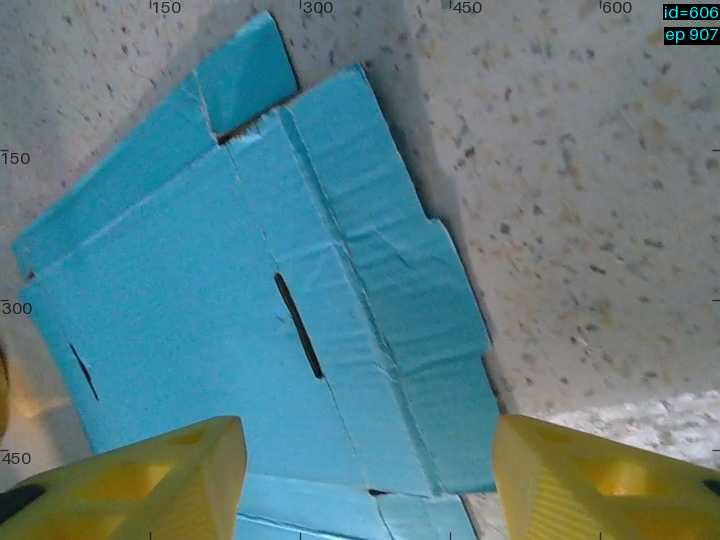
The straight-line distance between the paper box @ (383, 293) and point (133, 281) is 0.142 meters.
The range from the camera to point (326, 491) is 0.179 meters.
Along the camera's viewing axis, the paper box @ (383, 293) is 0.132 meters out.
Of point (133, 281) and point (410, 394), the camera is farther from point (133, 281).
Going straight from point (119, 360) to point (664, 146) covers 0.264 meters.
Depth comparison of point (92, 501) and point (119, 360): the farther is point (119, 360).
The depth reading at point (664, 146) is 0.085 meters.
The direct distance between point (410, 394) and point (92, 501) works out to 0.095 meters.
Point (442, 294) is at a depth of 0.121 meters.
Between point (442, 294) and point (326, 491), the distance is 0.107 meters.
